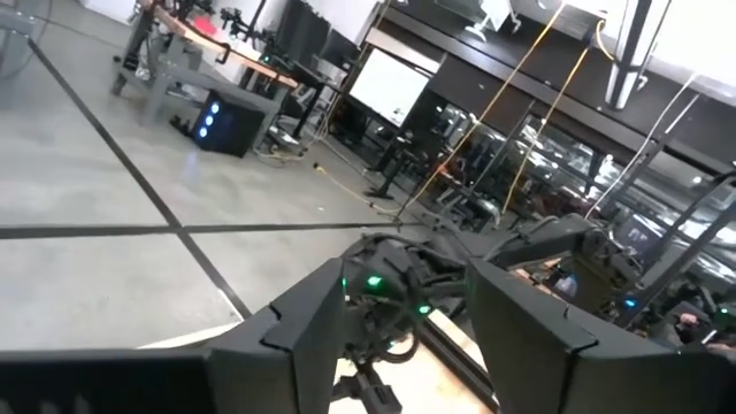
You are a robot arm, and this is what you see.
From the camera, pixel x=476, y=224 is more distant than pixel x=461, y=250 by 411 centimeters.
Along the optical axis, pixel x=573, y=162 is offset behind pixel x=124, y=322 by 321 centimeters.
From the look of it, pixel x=271, y=27 is 388 centimeters from the camera.
Between pixel x=231, y=170 and pixel x=153, y=321, the lens is nearest to pixel x=153, y=321.
The distance separating pixel x=573, y=162 and pixel x=476, y=224 is roughly 145 centimeters.
Pixel x=153, y=321 and pixel x=124, y=322 are 10 centimeters apart.
From pixel x=231, y=170 to pixel x=271, y=27 it is 172 centimeters.
